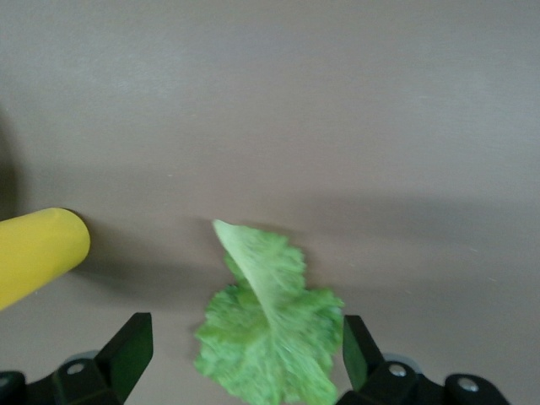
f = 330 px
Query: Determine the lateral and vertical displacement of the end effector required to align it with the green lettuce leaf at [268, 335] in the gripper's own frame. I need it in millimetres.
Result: right: 9, down: 42
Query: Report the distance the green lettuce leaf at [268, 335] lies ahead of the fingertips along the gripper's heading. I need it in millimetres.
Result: 65
